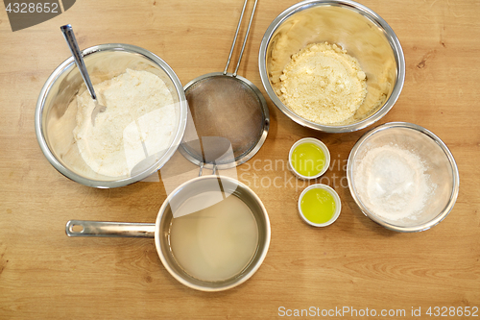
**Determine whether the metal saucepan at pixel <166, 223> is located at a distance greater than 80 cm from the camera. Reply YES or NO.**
NO

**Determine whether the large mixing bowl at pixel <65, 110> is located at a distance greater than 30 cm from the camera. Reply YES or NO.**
YES

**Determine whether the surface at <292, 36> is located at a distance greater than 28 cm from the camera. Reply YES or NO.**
YES

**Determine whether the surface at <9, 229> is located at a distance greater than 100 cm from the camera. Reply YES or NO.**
NO

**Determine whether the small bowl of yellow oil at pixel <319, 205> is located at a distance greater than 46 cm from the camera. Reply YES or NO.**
YES

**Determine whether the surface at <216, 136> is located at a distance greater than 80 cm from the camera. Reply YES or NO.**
NO

